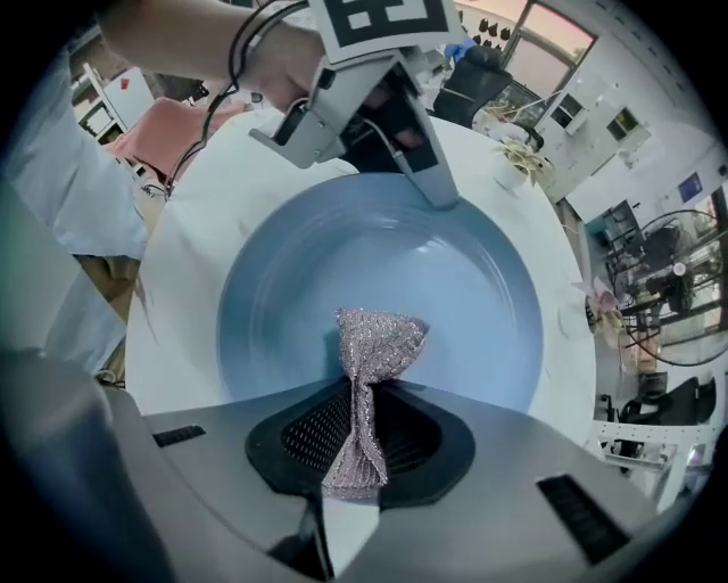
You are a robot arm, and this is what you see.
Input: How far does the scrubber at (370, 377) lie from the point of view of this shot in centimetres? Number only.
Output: 9.8
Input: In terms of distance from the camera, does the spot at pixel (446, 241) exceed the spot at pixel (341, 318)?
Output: Yes
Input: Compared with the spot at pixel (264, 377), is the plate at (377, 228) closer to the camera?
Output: No
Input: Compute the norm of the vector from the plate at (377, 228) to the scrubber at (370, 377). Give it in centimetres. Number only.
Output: 12.2
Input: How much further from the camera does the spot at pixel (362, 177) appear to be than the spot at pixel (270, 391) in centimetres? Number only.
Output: 2.4
